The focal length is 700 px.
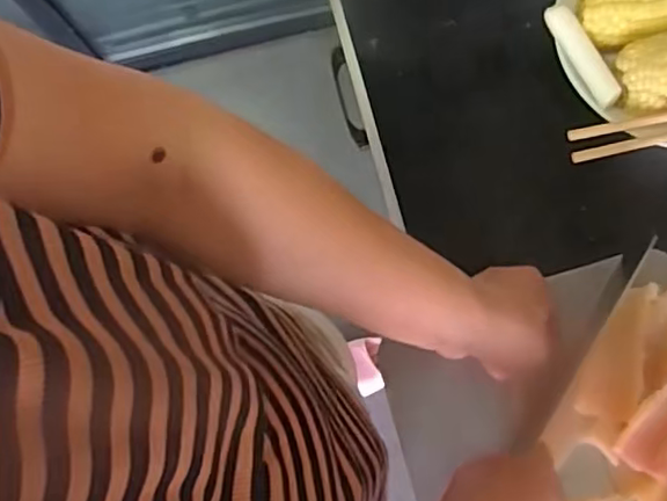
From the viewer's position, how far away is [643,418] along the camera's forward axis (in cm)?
44.4

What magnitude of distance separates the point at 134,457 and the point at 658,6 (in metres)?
0.45

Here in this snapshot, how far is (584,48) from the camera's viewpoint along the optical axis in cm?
48.7

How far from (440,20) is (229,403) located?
39.6cm

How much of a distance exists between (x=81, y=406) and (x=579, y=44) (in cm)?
41.7

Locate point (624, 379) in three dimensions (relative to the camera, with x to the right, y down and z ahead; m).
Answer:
(0.200, 0.089, 0.452)

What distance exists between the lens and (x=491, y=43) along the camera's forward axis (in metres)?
0.55

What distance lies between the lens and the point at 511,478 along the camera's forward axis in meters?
0.37

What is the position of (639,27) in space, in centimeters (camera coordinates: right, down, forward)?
(22.6, -16.5, 47.7)

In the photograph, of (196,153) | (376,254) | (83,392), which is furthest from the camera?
(376,254)

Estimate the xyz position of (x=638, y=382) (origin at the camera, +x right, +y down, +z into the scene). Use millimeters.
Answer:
(209, 91, 450)

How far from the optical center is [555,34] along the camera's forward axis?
490mm

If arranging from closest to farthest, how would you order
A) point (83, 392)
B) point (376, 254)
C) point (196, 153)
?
point (83, 392) → point (196, 153) → point (376, 254)

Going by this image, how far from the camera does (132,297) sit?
260mm

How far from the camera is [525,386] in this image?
1.538ft

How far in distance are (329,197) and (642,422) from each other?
10.73 inches

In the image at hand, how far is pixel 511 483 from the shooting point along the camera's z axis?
1.217 ft

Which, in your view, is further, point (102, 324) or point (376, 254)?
point (376, 254)

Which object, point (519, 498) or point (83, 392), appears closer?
point (83, 392)

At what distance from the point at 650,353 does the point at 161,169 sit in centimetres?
34.1

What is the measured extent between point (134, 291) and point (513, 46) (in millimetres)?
399

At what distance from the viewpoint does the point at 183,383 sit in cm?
25.3
